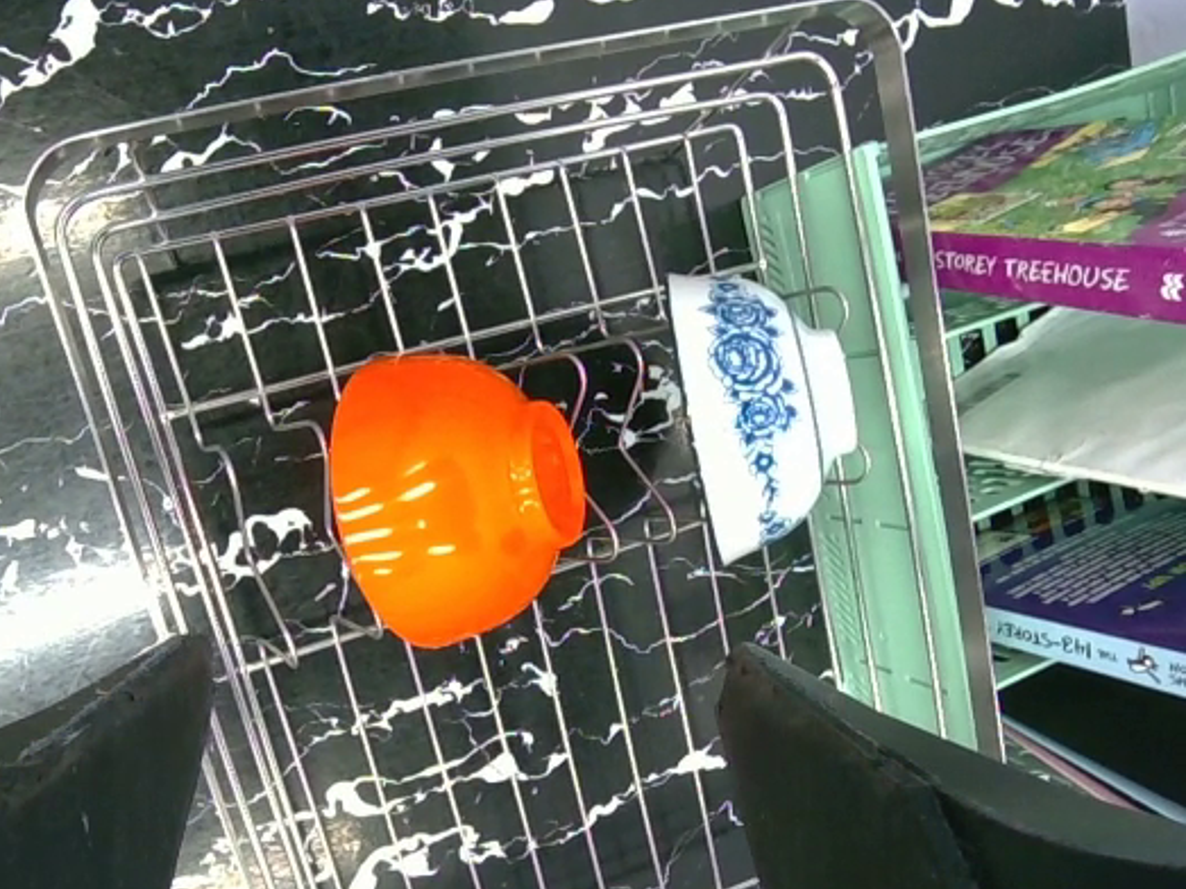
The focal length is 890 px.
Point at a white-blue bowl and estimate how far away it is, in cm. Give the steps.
Location: (760, 407)
Edge pixels: (743, 279), (793, 528)
Apparent size = √((793 - 743)² + (528 - 279)²) = 254 px
Real size ≈ 9.3 cm
Depth = focal length · real size / apparent size = 890 · 9.3 / 254 = 32.6 cm
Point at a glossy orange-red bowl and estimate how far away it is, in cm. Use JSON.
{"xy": [450, 497], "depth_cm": 29.2}
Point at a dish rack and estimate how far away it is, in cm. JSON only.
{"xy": [98, 266], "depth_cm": 35.9}
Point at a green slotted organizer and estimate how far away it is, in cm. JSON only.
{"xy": [915, 561], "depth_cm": 38.8}
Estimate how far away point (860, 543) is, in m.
0.43
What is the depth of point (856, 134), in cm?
44.3
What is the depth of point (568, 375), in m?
0.42
